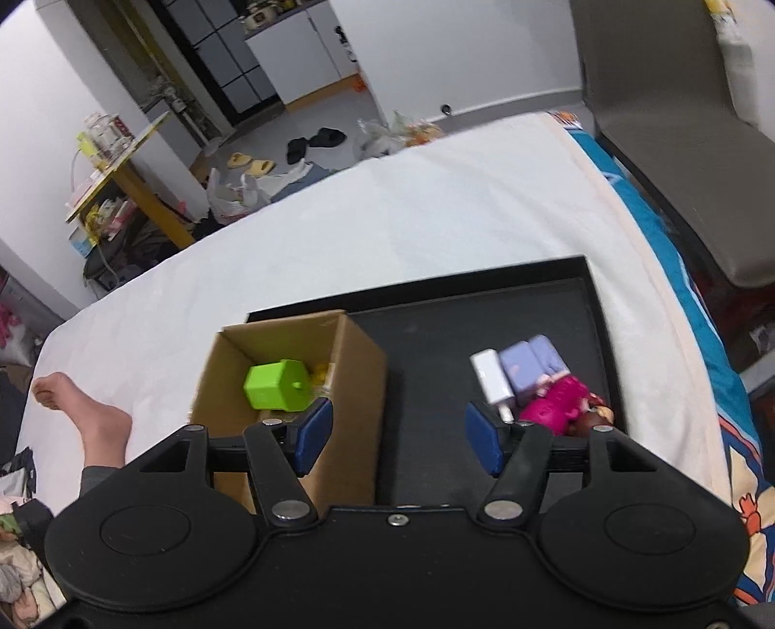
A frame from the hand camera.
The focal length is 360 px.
Could you tell me the width of the lime green cube-shaped container seen at (281,385)? Use a full sentence. To fit around the lime green cube-shaped container seen at (281,385), the fingers should spread 4.7 centimetres.
Of the black tray seen at (429,326) and the magenta plastic toy seen at (563,405), which is a longer way from the camera? Use a full sentence. Of the pair the black tray seen at (429,326) and the magenta plastic toy seen at (563,405), the one farther out is the black tray.
